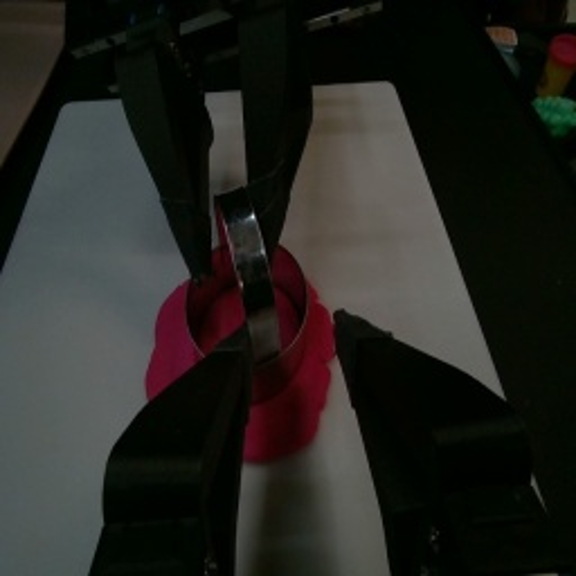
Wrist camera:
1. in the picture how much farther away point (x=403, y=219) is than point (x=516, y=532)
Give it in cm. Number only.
14.8
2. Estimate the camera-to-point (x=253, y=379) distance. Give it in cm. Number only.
14.4
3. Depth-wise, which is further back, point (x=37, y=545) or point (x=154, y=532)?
point (x=37, y=545)
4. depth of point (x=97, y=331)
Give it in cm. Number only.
18.2
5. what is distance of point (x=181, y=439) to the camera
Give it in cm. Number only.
7.6
